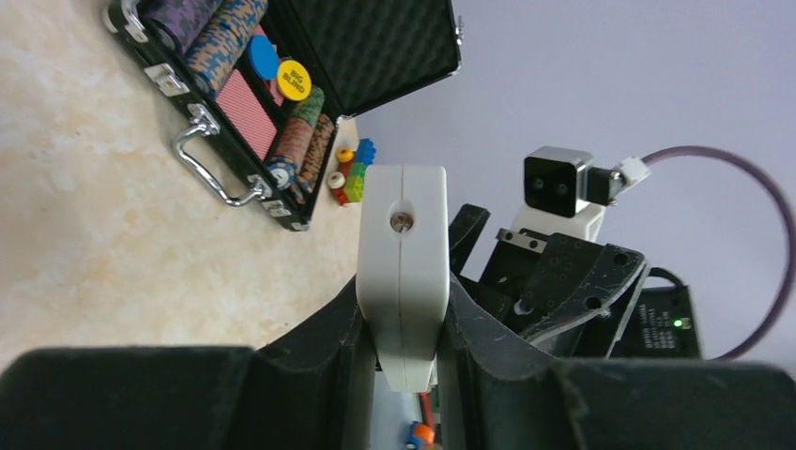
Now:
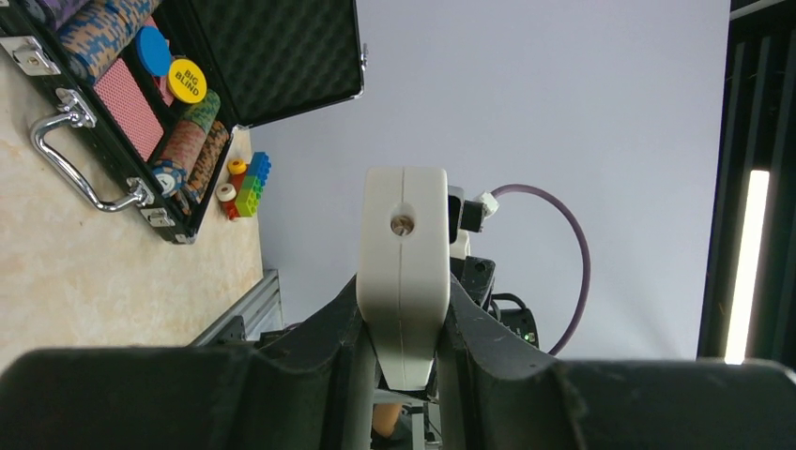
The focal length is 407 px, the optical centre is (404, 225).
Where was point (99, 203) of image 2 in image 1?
[228, 199]
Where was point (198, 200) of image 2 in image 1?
[310, 190]
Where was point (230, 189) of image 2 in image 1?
[339, 177]
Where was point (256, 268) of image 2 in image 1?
hidden
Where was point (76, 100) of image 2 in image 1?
[203, 113]
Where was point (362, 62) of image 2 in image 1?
[458, 36]
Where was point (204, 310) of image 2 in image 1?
[322, 290]
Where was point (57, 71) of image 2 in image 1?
[187, 90]
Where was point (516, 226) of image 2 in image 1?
[642, 197]
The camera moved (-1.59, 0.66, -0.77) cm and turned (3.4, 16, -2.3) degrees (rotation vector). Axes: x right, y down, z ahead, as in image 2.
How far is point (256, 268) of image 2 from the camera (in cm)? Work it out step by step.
Same point in image 1: hidden, so can't triangulate
Depth by eye ≈ 77.4 cm
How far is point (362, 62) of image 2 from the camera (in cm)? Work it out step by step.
Same point in image 1: (458, 36)
Lens distortion: small
With the camera's turn undone = (458, 36) rotated by (-3.4, -16, 2.3) degrees = (351, 65)
Shift in x = 351 − 362 = -11 px
Pixels from centre = 351 − 404 = -53 px
Depth = (focal length × move right − pixels from centre × move ahead) / shift = (407 × (-1.59) − (-53) × (-0.77)) / (-11) = (-647.13 − 40.81) / (-11) = -687.94 / (-11) = 62.5 cm
